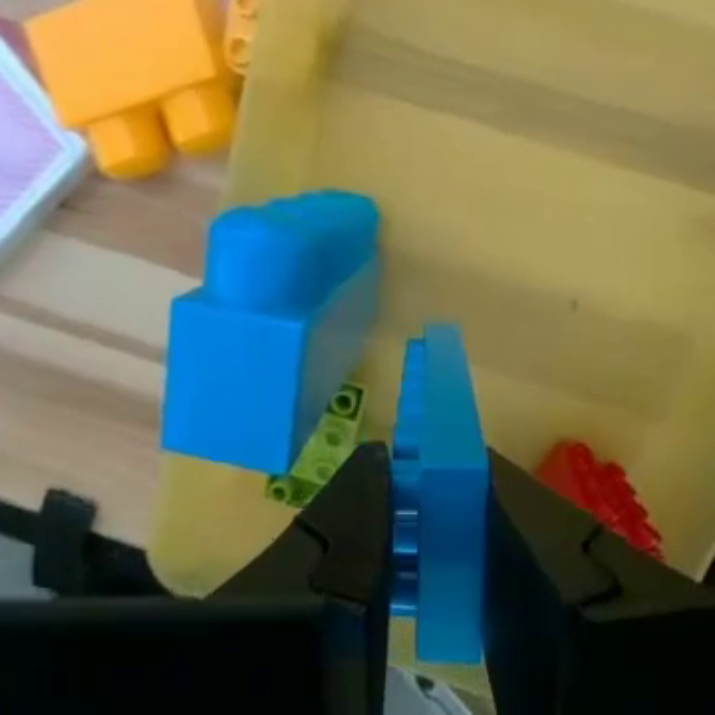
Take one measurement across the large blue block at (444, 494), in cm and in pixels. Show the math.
Real size ~ 1.2 cm
Endpoints: (394, 494), (487, 494)
Size in the image = 487 - 394 = 93 px
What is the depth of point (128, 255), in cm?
27.8
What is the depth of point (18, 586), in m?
0.34
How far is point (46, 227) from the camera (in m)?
0.28
